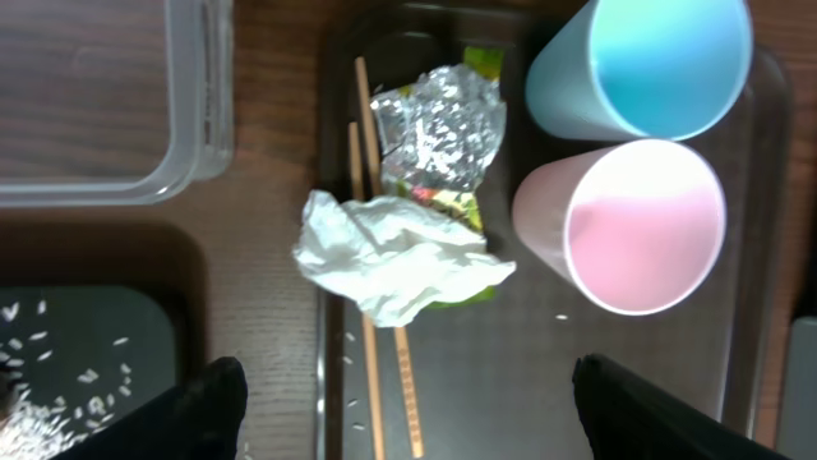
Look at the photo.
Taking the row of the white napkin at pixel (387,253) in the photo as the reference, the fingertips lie below it.
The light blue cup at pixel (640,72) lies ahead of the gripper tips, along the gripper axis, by 166 mm.
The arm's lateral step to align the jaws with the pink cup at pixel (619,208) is 107 mm right.
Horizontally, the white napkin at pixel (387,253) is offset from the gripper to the left.
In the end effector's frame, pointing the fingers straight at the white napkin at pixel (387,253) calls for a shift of 12 mm left and 30 mm down.
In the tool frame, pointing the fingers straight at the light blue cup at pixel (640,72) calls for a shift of 123 mm right and 51 mm up.
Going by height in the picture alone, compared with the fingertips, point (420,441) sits lower.
